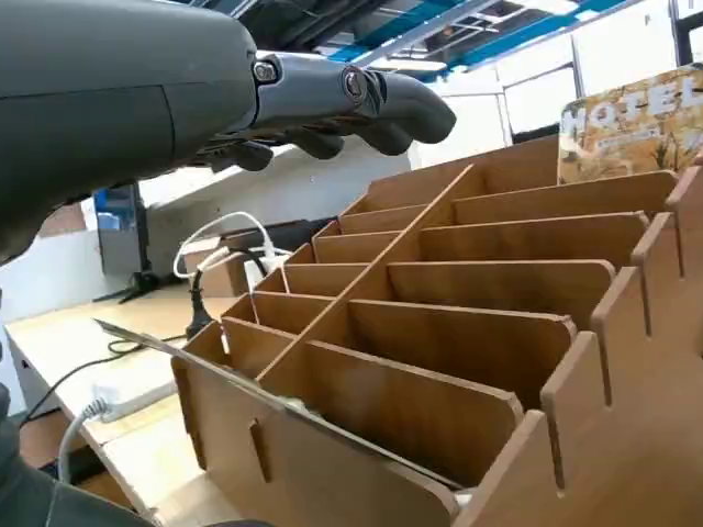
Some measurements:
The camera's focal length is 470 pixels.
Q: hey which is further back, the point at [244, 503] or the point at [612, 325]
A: the point at [244, 503]
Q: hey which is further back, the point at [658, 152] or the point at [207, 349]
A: the point at [207, 349]
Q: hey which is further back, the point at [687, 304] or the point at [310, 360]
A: the point at [310, 360]
